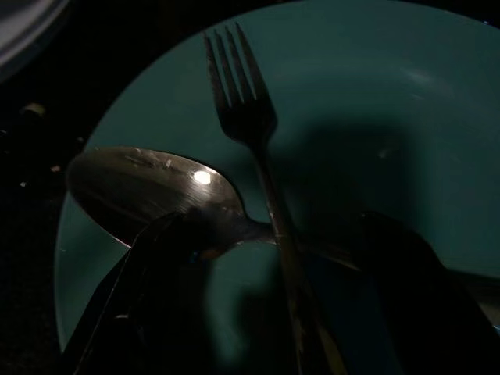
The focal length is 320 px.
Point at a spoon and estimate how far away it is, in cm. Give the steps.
Pixel: (126, 187)
Edges: (68, 187), (245, 213)
Size in the image = sqrt((245 - 68)^2 + (213 - 187)^2) = 179 px
Physical size: about 6.9 cm
Distance from the camera = focal length * physical size / size in the image = 320 * 6.9 / 179 = 12.3 cm
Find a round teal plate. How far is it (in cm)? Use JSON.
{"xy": [384, 87], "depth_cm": 14.0}
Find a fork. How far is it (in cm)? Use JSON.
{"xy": [247, 115], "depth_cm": 13.9}
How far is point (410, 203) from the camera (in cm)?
11.7
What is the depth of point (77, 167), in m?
0.125
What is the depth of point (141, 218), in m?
0.116
